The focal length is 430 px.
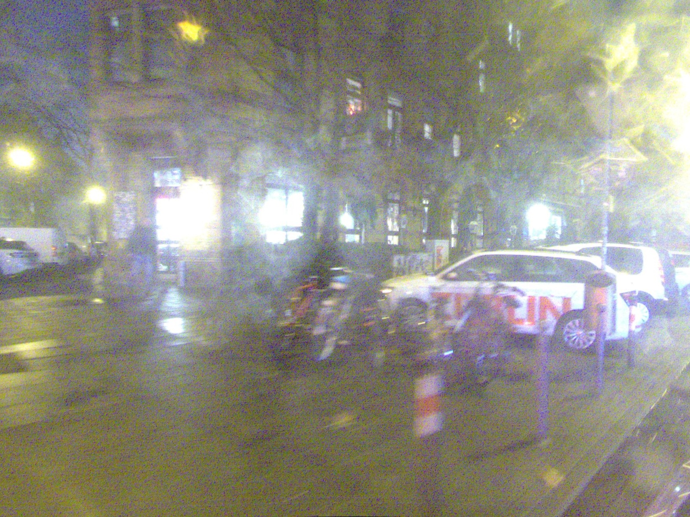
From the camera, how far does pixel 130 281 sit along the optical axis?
1064cm

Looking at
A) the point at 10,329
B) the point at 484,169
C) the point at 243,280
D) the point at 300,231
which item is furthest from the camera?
the point at 484,169

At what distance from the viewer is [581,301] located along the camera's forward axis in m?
6.08

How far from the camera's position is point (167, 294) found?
33.5 feet

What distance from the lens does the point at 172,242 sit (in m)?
12.8

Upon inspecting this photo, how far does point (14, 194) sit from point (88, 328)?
64689 mm

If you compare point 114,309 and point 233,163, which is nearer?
point 114,309

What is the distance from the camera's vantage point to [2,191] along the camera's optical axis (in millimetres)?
53547

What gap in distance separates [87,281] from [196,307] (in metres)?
7.14

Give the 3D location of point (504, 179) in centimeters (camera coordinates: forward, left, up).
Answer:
(2373, -892, 428)

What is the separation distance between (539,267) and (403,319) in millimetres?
2235

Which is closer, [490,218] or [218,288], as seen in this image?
[218,288]

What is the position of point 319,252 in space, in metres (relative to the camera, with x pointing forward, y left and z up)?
(9.94, 0.60, 0.14)

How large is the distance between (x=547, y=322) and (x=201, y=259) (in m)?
9.26

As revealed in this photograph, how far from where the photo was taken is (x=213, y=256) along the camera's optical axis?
12.2 metres

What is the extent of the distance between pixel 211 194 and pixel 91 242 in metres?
14.5

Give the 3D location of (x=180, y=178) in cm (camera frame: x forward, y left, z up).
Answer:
(1231, 469, 220)

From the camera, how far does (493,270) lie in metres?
5.37

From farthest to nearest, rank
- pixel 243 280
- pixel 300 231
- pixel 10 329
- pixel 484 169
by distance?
pixel 484 169 → pixel 243 280 → pixel 300 231 → pixel 10 329

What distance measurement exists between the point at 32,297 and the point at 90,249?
1488 centimetres

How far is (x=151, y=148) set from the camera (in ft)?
41.2

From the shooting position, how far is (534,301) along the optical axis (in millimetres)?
6392

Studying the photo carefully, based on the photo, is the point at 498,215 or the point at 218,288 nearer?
the point at 218,288
